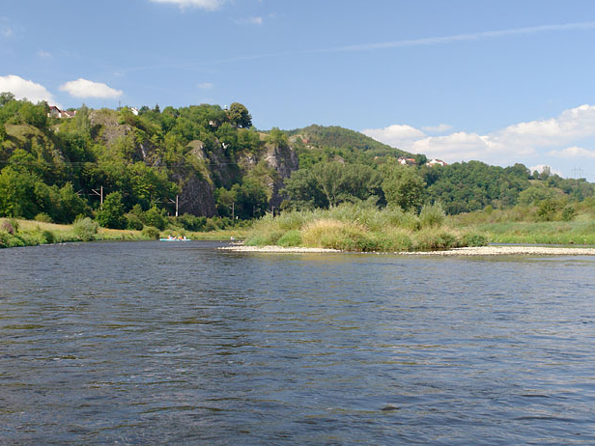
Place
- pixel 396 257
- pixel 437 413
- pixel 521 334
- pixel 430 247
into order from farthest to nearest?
pixel 430 247, pixel 396 257, pixel 521 334, pixel 437 413

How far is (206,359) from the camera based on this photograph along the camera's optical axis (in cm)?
984

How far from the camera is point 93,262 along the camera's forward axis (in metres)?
35.8

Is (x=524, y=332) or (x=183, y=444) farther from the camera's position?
(x=524, y=332)

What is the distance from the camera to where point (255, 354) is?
10.2 meters

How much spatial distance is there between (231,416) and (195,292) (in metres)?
13.4

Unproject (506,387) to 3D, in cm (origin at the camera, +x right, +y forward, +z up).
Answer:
(297, 840, -234)

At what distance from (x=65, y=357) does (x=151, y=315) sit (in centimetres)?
490

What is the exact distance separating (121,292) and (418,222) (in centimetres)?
3594

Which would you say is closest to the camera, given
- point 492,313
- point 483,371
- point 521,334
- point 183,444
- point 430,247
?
point 183,444

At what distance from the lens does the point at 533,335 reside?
1252 cm

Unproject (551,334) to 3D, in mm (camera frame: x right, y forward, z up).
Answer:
(5425, 12642, -2385)

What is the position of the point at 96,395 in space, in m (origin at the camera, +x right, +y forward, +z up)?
(-2.66, 7.50, -2.27)

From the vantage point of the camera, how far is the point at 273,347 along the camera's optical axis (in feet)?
35.7

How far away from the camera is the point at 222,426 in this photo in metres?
6.53

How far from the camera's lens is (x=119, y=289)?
20476 mm

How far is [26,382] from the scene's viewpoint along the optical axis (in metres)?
8.01

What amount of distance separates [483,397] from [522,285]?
16.4m

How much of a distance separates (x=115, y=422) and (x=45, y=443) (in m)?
0.85

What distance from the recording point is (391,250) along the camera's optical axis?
48.2 meters

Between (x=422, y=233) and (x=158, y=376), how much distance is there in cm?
4268

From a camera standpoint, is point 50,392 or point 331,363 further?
point 331,363

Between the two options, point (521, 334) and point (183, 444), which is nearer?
point (183, 444)
